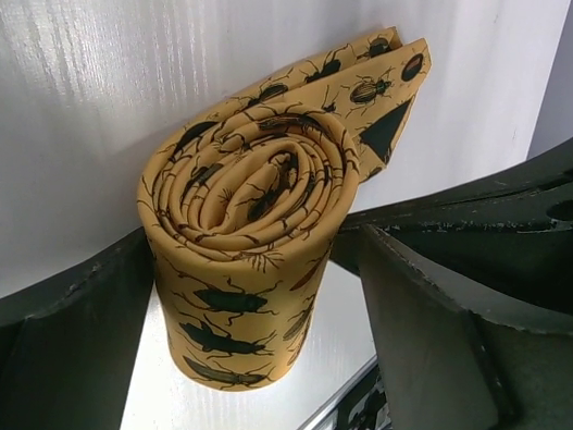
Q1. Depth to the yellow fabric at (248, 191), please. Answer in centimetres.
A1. It's roughly 13.2 cm from the lens.

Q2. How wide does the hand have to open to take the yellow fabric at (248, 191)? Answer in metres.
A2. It's about 0.060 m across.

